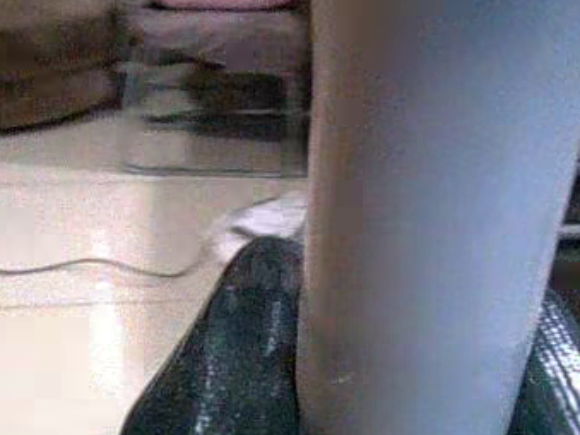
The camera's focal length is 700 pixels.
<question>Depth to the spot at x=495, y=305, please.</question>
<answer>The spot at x=495, y=305 sits about 5.6 centimetres away.</answer>
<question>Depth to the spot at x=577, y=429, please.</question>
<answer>The spot at x=577, y=429 sits about 6.0 centimetres away.</answer>
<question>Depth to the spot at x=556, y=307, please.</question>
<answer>The spot at x=556, y=307 sits about 7.2 centimetres away.</answer>
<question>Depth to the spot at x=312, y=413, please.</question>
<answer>The spot at x=312, y=413 sits about 6.5 centimetres away.</answer>
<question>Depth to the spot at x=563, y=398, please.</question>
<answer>The spot at x=563, y=398 sits about 6.3 centimetres away.</answer>
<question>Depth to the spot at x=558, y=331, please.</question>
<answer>The spot at x=558, y=331 sits about 6.8 centimetres away.</answer>
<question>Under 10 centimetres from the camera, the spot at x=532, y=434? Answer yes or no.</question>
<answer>Yes</answer>
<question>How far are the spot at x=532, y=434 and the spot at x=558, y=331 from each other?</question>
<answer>Around 1.1 centimetres.</answer>
